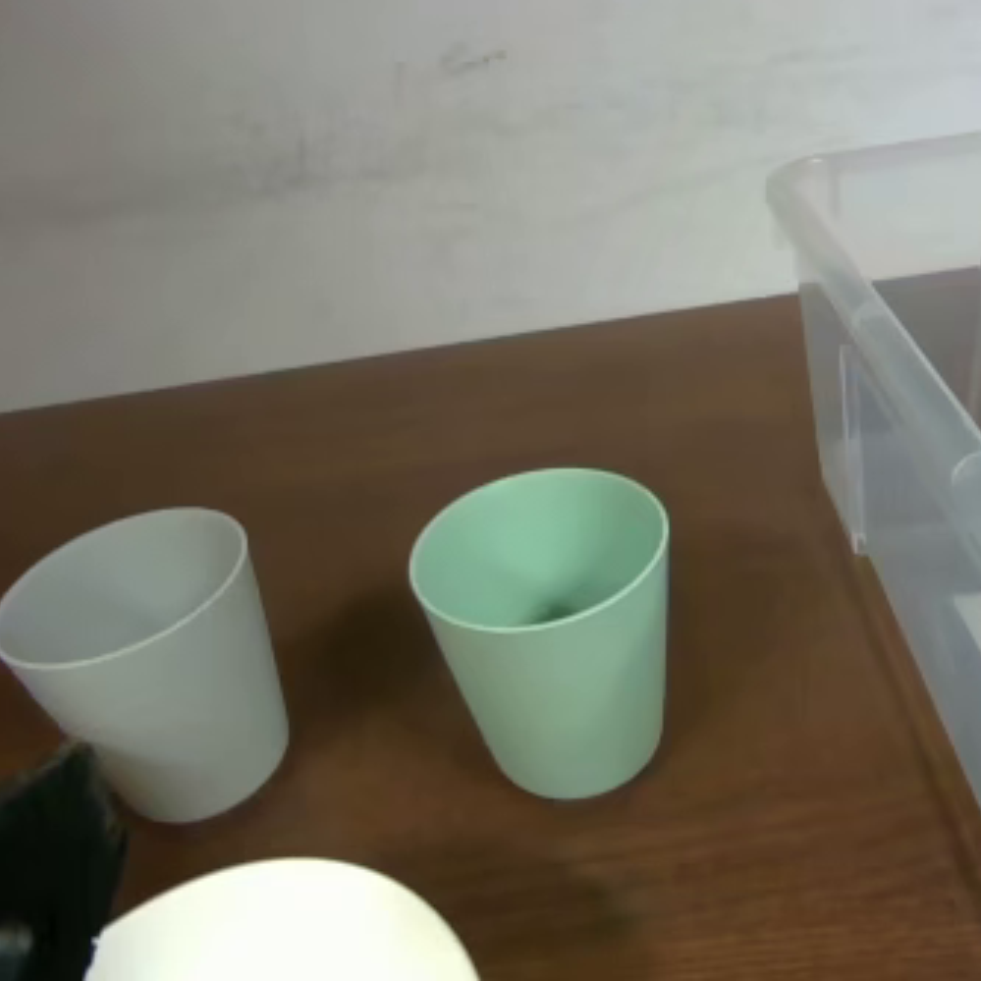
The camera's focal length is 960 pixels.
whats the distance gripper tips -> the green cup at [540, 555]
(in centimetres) 23.1 cm
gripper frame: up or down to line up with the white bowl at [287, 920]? down
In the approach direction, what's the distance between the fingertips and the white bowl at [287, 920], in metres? 0.091 m
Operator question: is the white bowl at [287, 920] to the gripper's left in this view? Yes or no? yes
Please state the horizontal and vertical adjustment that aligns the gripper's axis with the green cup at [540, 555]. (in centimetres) left 1.3 cm, then down 10.2 cm
